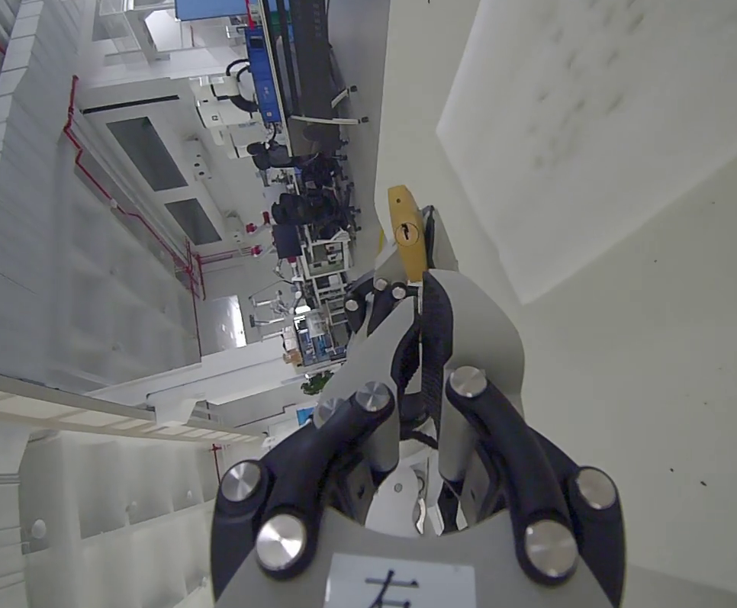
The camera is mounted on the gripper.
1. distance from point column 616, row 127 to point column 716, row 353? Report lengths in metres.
0.123 meters.
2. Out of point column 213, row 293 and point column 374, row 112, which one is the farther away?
Point column 213, row 293.
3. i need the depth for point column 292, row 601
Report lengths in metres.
0.055 meters.
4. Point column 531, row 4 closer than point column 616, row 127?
No.
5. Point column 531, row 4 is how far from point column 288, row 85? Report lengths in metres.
3.282 meters.
